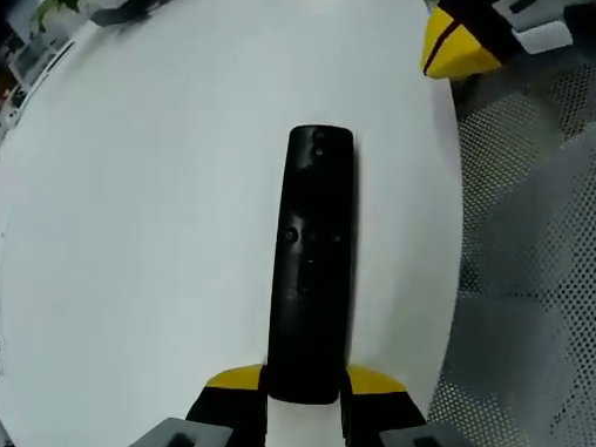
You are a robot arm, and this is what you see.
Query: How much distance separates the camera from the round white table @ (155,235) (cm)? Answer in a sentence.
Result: Measured from the camera, the round white table @ (155,235) is 13.7 cm away.
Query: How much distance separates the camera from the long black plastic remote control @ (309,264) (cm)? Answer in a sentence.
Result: Measured from the camera, the long black plastic remote control @ (309,264) is 11.2 cm away.
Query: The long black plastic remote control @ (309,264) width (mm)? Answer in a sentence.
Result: The width of the long black plastic remote control @ (309,264) is 38 mm.
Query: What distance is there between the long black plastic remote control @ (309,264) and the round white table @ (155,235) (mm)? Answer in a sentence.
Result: The distance separating the long black plastic remote control @ (309,264) and the round white table @ (155,235) is roughly 102 mm.
